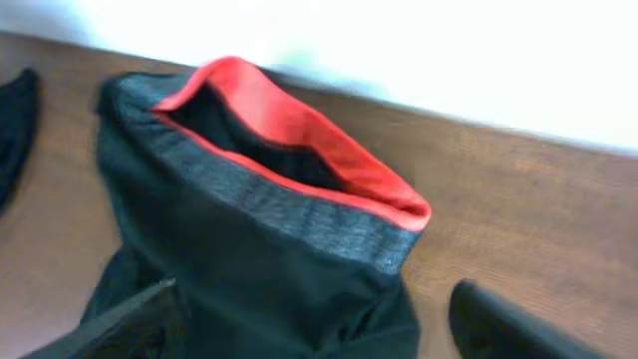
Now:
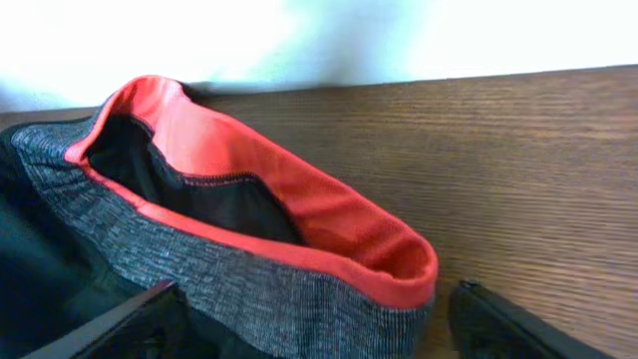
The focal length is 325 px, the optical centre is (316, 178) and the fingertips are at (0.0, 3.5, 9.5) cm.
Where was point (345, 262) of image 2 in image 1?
[384, 206]
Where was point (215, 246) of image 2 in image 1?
[287, 189]
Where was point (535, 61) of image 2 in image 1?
[496, 115]
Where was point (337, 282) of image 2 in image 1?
[379, 215]
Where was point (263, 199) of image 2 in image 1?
[320, 166]
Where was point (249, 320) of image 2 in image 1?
[314, 233]
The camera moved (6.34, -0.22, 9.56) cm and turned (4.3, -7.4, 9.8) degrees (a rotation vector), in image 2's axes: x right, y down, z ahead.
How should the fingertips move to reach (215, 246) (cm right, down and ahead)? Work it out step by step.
Match in image 1: (287, 189)
Lens distortion: small
With the camera's turn undone = (287, 189) rotated by (-4.3, 7.4, -9.8) degrees = (333, 215)
Shift in x = 333 - 215 = 118 px
Pixels from centre = 333 - 316 = 17 px
Depth = (focal length * move right - pixels from centre * move ahead) / shift = (325 * 6.34 - 17 * 9.56) / 118 = (2060.5 - 162.52) / 118 = 1897.98 / 118 = 16.1 cm
Right of the camera = (x - centre x) * depth / focal length = (215 - 316) * 16.1 / 325 = -5.0 cm
Down from the camera = (y - centre y) * depth / focal length = (246 - 178) * 16.1 / 325 = 3.4 cm
Offset = (right, down, depth) - fingertips = (-5.0, 3.4, 16.1) - (0.0, 3.5, 9.5) = (-5.0, -0.1, 6.6) cm
If I closed now, would that point be between the fingertips? no
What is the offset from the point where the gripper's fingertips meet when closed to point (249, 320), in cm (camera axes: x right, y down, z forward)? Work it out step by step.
Match in image 1: (314, 233)
Lens distortion: small
With the camera's turn undone = (314, 233) rotated by (-4.3, 7.4, -9.8) degrees = (368, 255)
Shift in x = 368 - 249 = 119 px
Pixels from centre = 368 - 316 = 52 px
Depth = (focal length * move right - pixels from centre * move ahead) / shift = (325 * 6.34 - 52 * 9.56) / 119 = (2060.5 - 497.12) / 119 = 1563.38 / 119 = 13.1 cm
Right of the camera = (x - centre x) * depth / focal length = (249 - 316) * 13.1 / 325 = -2.7 cm
Down from the camera = (y - centre y) * depth / focal length = (320 - 178) * 13.1 / 325 = 5.7 cm
Offset = (right, down, depth) - fingertips = (-2.7, 5.7, 13.1) - (0.0, 3.5, 9.5) = (-2.7, 2.2, 3.6) cm
If I closed now, would that point be between the fingertips? no
